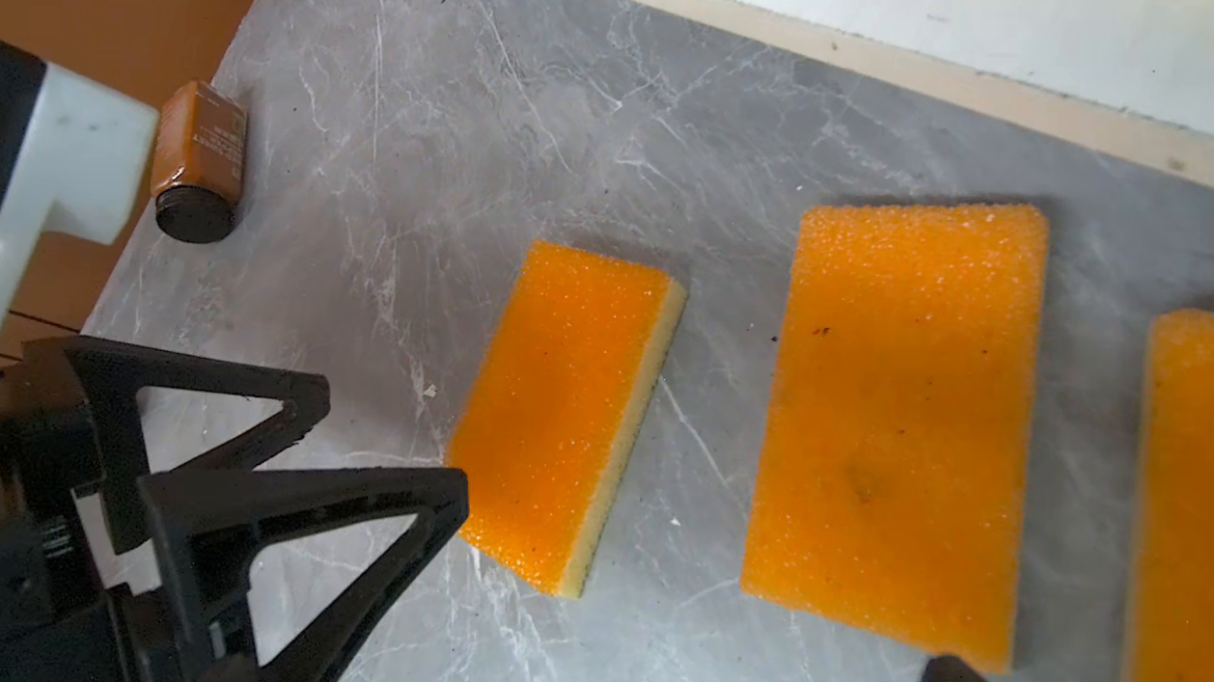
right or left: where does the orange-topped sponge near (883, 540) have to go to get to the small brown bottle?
left
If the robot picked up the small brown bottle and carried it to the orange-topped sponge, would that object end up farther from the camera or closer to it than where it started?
closer
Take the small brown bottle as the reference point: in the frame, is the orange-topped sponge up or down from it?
down
